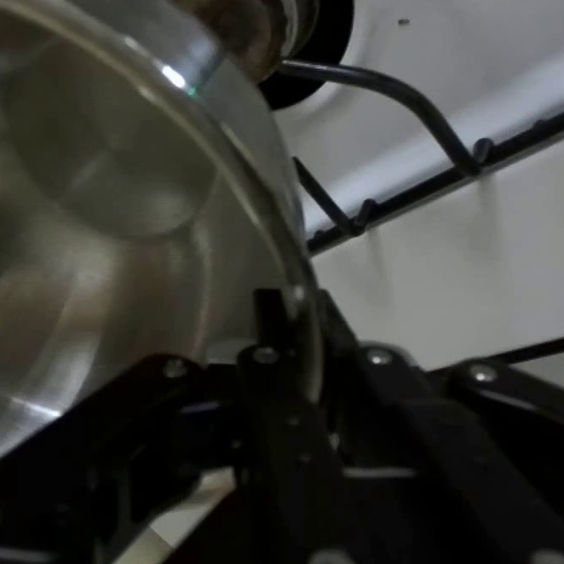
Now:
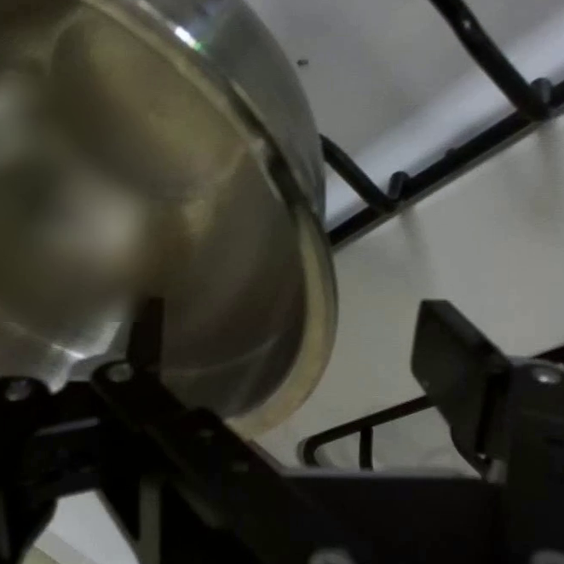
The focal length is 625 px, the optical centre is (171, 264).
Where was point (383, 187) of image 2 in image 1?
[469, 150]
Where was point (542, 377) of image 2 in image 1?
on the gripper
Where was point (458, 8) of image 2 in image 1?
out of view
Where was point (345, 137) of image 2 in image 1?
[433, 101]
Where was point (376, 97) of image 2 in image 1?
[472, 63]
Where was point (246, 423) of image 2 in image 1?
hidden
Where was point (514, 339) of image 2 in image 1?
out of view
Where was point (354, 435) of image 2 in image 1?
hidden
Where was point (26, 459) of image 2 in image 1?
on the gripper
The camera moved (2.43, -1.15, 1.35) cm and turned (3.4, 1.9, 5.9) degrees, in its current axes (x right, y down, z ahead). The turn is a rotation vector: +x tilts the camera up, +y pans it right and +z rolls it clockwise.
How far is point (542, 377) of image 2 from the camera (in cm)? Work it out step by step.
Match in image 1: it moves with the camera, so can't triangulate
Depth by eye: about 11.9 cm
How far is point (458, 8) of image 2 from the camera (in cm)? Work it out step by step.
Match in image 1: out of view, so can't triangulate
Depth by eye: about 18.8 cm
